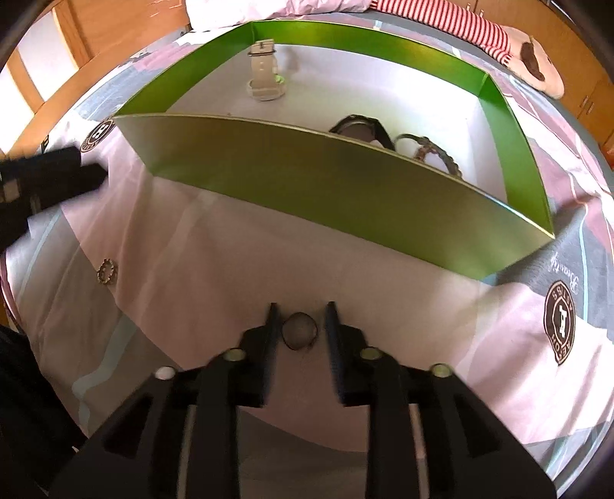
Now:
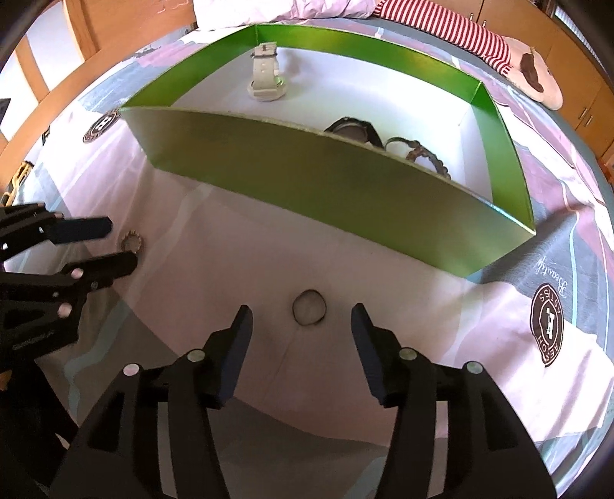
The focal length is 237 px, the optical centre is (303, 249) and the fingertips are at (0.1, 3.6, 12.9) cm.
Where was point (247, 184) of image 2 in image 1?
[252, 191]
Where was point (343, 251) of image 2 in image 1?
[356, 258]
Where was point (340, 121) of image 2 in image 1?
[346, 119]
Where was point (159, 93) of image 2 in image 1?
[154, 98]
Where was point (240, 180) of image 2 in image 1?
[243, 188]
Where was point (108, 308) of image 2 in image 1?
[113, 325]
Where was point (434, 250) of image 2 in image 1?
[448, 253]
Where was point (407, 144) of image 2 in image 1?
[416, 140]
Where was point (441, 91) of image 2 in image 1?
[446, 83]
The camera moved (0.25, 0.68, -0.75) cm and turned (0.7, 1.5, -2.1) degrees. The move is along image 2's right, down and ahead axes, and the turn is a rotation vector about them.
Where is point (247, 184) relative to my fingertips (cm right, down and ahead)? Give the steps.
Same point in image 1: (252, 191)
Lens distortion: small
With the camera's turn undone = (252, 191) rotated by (-0.7, -1.5, 2.1) degrees = (248, 192)
Parallax in y = 192 - 184 = 8 px, too small to triangulate
Depth by eye ~ 14.5 cm
Right of the camera ~ -3.6 cm
Down from the camera ~ -4.2 cm
Offset = (right, down, depth) - fingertips = (-3.6, -4.2, 14.5) - (0.1, 3.6, 12.9) = (-3.7, -7.8, 1.6) cm
Between the fingers? no
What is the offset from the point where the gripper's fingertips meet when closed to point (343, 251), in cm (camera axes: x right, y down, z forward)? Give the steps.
Same point in image 1: (356, 258)
Lens distortion: small
With the camera's turn undone = (356, 258) rotated by (-0.7, -1.5, 2.1) degrees = (349, 263)
Parallax in y = 263 - 251 = 12 px
Pixels from centre = 263 - 249 = 14 px
Depth = (focal length * move down - pixels from centre * move ahead) / parallax = (237 * 0.68 - 14 * (-0.75)) / 12 = (161.16 - (-10.5)) / 12 = 171.66 / 12 = 14.3 cm
Right of the camera = (x - centre x) * depth / focal length = (343 - 303) * 14.3 / 237 = 2.4 cm
Down from the camera = (y - centre y) * depth / focal length = (251 - 249) * 14.3 / 237 = 0.1 cm
Offset = (right, down, depth) - fingertips = (2.4, 0.1, 14.3) - (0.1, 3.6, 12.9) = (2.3, -3.5, 1.4) cm
Between the fingers? no
